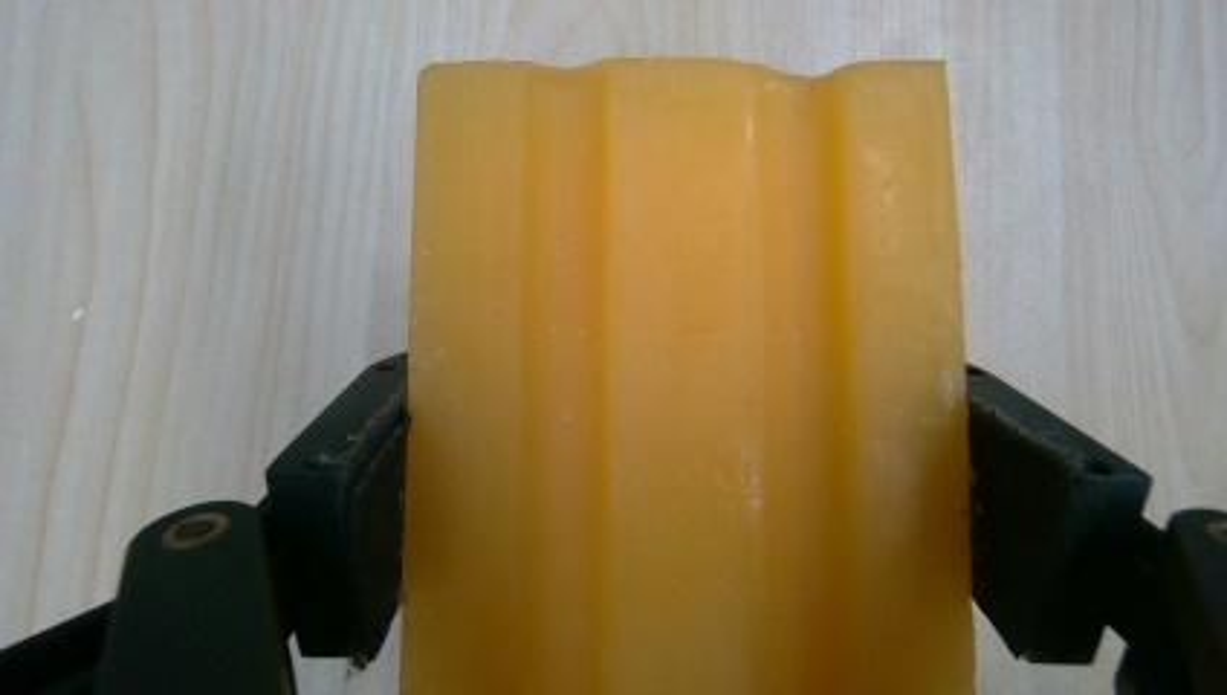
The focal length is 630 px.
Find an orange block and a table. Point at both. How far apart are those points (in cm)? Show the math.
Orange block: at (681, 392), depth: about 7.4 cm
Table: at (201, 218), depth: about 17.0 cm
Gap in the image plane: about 12.7 cm
Depth gap = 17.0 - 7.4 = 9.6 cm
Distance = sqrt(gap in the image plane^2 + depth gap^2) = sqrt(12.7^2 + 9.6^2) = 15.9 cm
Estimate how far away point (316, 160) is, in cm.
17.2
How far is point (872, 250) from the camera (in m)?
0.076
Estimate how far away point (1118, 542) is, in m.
0.065
